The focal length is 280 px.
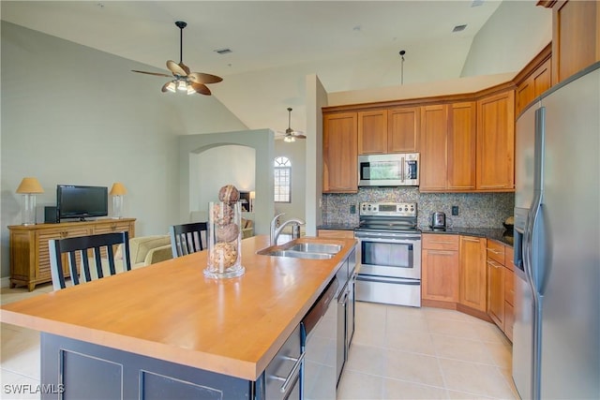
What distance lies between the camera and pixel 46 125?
437cm

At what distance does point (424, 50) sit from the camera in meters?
5.13

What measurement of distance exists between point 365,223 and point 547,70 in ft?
7.95

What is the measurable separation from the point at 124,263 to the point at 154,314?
1.05m

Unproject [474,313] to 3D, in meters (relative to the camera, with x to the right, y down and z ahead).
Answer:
(1.93, 1.25, 3.10)

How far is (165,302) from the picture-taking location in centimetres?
102

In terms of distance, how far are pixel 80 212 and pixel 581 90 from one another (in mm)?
5901

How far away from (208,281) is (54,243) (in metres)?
0.80

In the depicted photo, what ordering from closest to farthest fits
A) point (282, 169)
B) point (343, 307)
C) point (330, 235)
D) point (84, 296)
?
point (84, 296) < point (343, 307) < point (330, 235) < point (282, 169)

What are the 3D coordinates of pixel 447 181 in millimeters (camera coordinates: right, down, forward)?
(1855, -236, 3535)

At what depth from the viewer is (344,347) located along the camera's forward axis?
6.62 feet

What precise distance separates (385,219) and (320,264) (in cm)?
263

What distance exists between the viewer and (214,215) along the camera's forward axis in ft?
4.31

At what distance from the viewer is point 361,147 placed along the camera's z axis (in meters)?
3.85

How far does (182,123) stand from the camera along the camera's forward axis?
7.05 meters

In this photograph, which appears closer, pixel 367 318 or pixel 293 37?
pixel 367 318

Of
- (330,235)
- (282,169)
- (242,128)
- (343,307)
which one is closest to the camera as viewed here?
(343,307)

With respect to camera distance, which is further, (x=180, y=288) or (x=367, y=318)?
(x=367, y=318)

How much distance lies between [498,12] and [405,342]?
449 centimetres

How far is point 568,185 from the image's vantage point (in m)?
1.23

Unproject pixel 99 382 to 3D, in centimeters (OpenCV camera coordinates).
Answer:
(-64, 58, 90)

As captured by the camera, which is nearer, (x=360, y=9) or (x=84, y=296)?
(x=84, y=296)

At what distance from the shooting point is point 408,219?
152 inches
